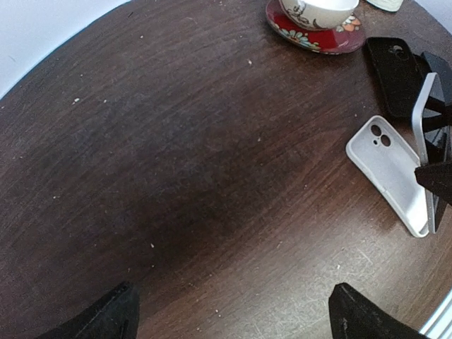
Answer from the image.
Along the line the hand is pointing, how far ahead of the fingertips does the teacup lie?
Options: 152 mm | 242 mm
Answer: 242 mm
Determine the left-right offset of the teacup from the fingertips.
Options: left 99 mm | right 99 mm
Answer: right 99 mm
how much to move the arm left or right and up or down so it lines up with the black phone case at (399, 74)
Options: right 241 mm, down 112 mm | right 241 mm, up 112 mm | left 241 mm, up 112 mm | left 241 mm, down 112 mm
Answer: right 241 mm, up 112 mm
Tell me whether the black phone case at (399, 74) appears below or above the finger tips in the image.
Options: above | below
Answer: above
